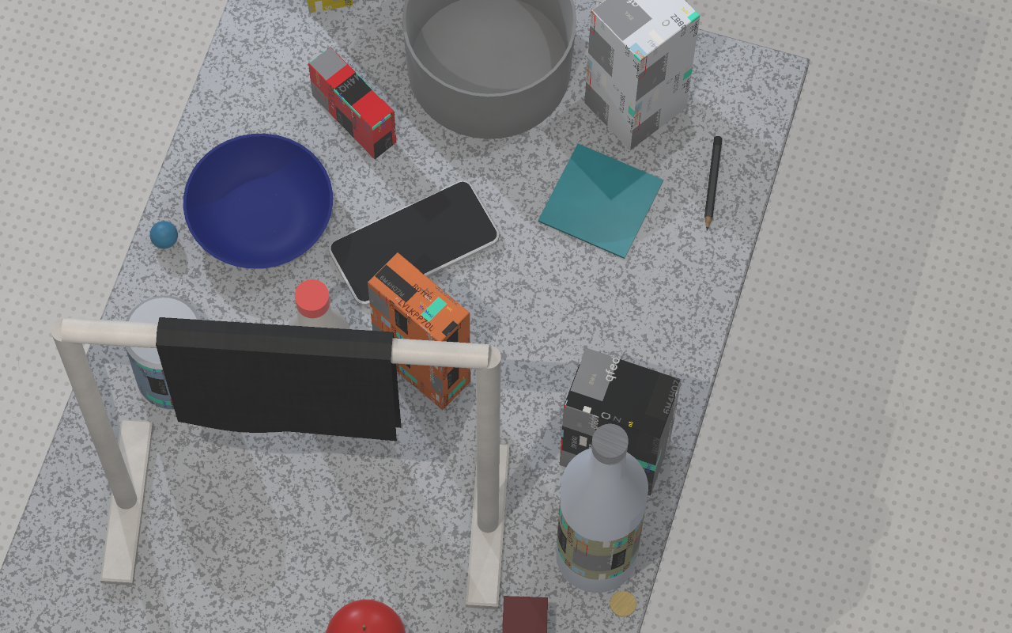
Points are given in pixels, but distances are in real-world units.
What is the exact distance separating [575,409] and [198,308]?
1.392 feet

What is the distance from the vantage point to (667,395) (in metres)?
2.414

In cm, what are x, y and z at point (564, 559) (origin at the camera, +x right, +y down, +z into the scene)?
(5.3, 22.2, 246.8)

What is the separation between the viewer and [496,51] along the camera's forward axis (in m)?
2.722

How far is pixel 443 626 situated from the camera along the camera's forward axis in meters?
2.490

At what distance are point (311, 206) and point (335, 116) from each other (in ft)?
0.334

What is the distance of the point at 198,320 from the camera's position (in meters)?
2.141

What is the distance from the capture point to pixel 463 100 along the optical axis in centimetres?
261.5

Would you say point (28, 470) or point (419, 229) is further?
point (28, 470)

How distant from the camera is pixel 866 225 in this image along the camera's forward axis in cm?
367.3

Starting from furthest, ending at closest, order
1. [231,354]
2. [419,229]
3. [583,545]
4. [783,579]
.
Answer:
[783,579], [419,229], [583,545], [231,354]

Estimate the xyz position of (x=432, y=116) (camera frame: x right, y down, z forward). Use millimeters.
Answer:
(-73, -199, 2691)

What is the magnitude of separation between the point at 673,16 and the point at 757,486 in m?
1.129

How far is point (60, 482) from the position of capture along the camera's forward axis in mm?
2543

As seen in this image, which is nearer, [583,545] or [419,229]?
[583,545]

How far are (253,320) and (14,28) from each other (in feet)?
4.332

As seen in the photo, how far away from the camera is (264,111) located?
2698mm
